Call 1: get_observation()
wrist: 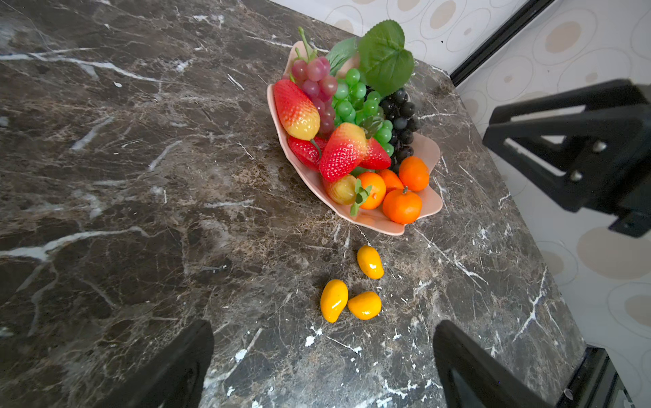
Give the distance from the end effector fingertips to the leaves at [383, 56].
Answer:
~0.305 metres.
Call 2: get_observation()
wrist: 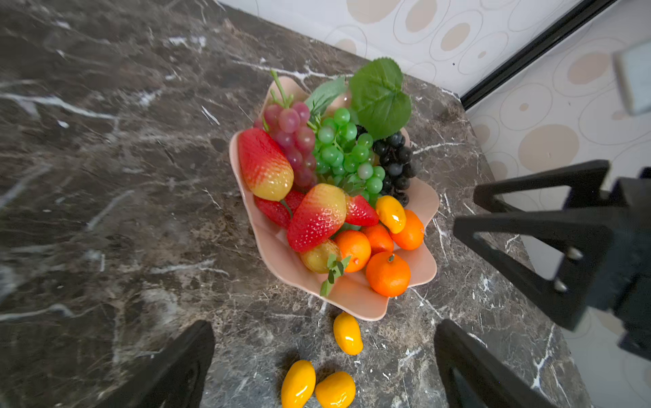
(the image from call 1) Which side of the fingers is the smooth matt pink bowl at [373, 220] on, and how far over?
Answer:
0.058 metres right.
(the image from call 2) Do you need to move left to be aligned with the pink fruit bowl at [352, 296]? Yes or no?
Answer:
No.
